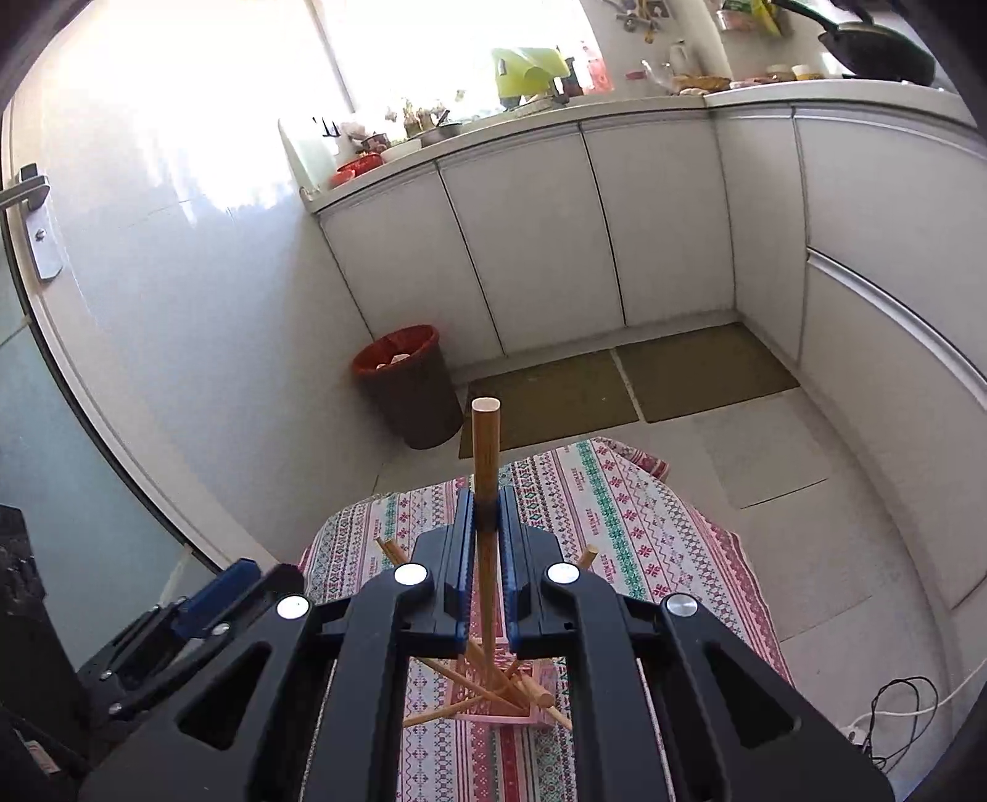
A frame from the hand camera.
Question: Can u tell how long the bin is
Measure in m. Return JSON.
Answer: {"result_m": 0.366}

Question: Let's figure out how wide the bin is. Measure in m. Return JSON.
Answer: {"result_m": 0.227}

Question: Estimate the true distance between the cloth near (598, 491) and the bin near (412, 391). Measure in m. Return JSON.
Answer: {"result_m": 0.635}

